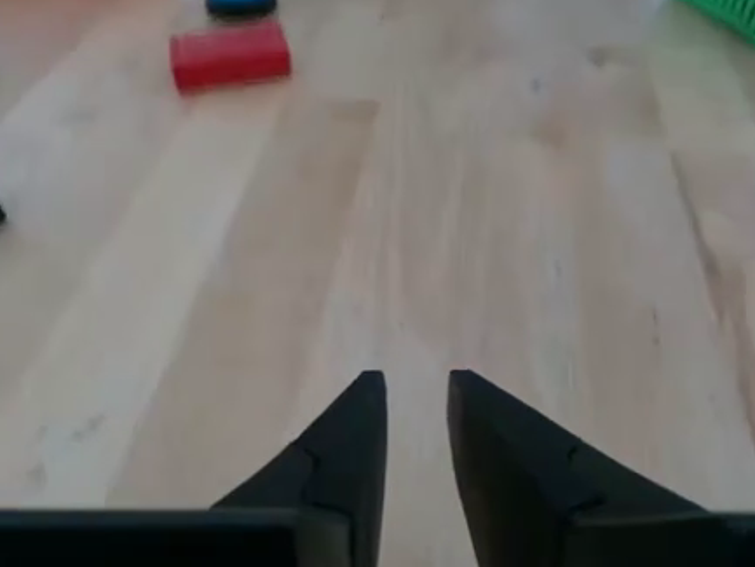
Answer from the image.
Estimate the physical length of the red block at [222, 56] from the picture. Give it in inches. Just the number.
2.4

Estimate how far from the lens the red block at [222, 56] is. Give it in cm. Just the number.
29.0

